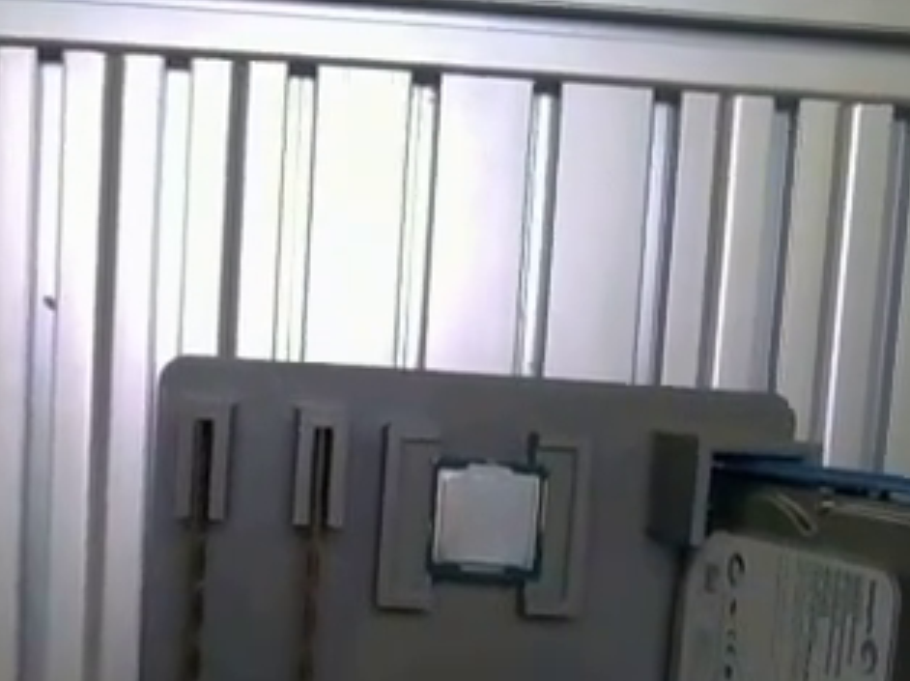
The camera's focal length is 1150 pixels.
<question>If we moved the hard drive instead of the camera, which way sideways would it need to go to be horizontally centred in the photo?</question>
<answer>left</answer>
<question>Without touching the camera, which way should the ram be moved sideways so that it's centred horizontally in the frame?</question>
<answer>right</answer>
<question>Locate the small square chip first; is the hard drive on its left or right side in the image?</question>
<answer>right</answer>
